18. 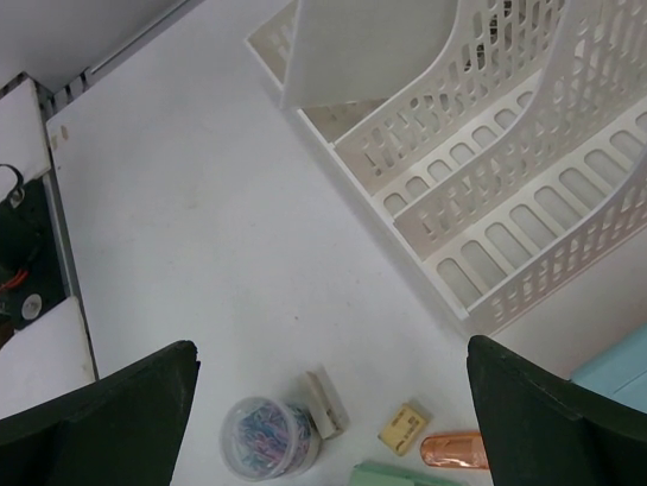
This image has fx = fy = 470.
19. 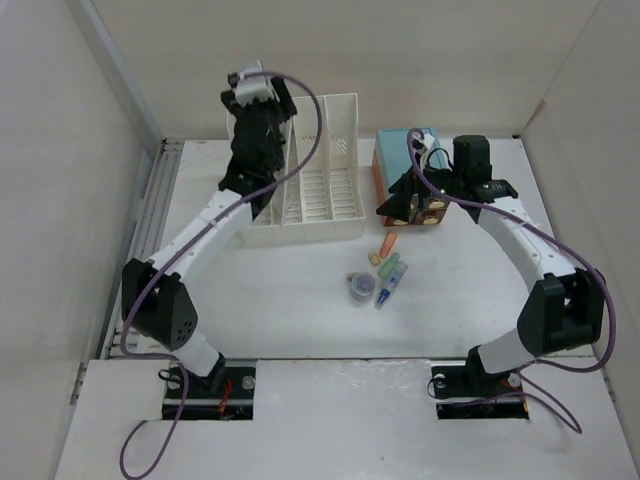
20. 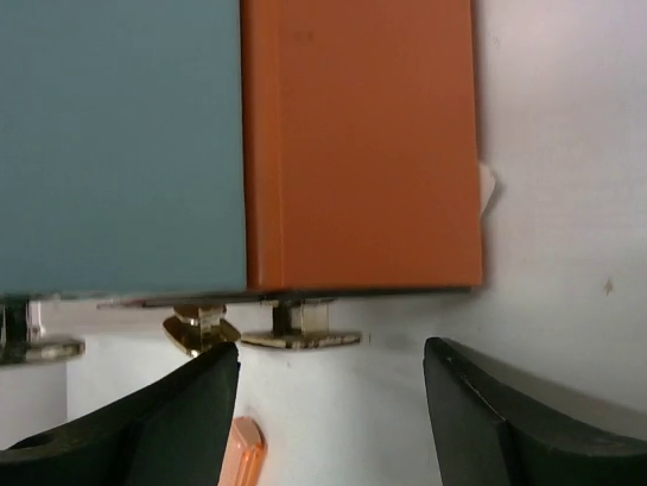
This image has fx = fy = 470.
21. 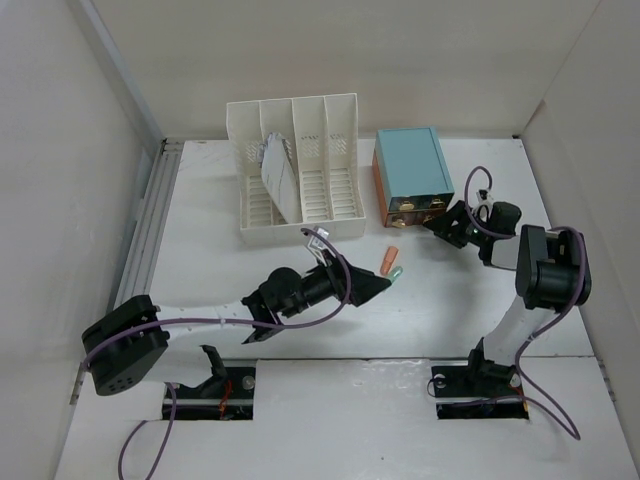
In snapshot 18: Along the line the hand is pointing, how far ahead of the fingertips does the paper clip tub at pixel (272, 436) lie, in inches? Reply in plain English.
The forward distance from the fingertips along the tool axis to the paper clip tub at pixel (272, 436) is 2 inches.

